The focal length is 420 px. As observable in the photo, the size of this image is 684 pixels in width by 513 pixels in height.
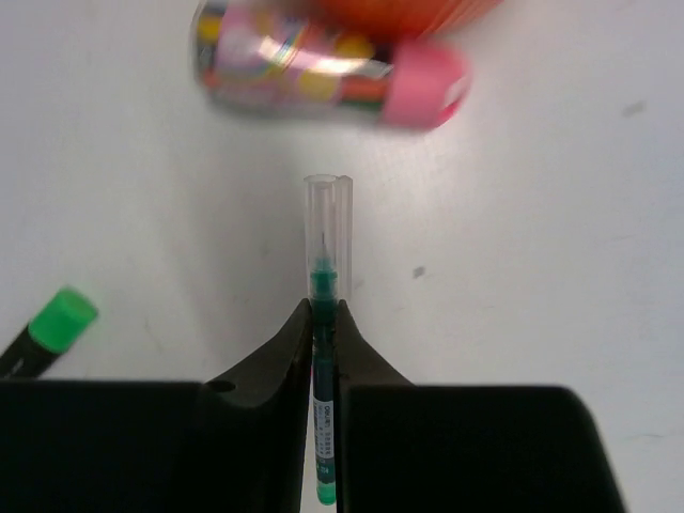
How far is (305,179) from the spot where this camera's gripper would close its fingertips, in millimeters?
118

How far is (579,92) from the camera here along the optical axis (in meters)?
0.23

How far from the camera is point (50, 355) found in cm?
26.3

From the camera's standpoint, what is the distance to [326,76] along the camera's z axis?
19.6 centimetres

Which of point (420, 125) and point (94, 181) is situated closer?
point (420, 125)

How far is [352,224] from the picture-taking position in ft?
0.83

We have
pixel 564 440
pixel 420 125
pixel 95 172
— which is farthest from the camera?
pixel 95 172

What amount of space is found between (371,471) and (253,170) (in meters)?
0.23

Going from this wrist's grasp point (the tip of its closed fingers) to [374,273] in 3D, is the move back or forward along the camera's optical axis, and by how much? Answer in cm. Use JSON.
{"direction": "forward", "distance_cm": 11.3}

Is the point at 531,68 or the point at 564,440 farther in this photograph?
the point at 531,68

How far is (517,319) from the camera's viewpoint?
27.1 cm

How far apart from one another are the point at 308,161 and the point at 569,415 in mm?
227

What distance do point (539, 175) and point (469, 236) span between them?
0.05 m

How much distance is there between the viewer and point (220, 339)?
0.27 meters

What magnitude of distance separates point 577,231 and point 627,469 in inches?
7.38

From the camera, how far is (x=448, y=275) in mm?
263

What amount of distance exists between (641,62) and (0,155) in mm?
372

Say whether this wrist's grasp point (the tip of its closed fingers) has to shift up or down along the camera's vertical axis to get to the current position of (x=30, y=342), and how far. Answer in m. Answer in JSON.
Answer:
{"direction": "down", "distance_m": 0.033}

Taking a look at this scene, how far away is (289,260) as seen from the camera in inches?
10.25

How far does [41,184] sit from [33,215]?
0.067 ft

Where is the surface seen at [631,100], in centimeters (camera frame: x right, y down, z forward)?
(16.5, -9.3, 23.7)

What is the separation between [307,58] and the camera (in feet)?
0.63

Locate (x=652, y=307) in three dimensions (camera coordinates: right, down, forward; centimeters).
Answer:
(20.2, 2.9, 26.9)

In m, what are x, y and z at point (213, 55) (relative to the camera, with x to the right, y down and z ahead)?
(-0.059, -0.095, 0.190)

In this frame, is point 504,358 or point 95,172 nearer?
point 95,172

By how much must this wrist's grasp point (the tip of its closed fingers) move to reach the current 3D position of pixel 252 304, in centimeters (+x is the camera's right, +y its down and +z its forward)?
(-5.1, 1.0, 11.8)

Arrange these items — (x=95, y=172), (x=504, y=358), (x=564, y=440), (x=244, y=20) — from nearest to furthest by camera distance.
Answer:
(x=564, y=440)
(x=244, y=20)
(x=95, y=172)
(x=504, y=358)
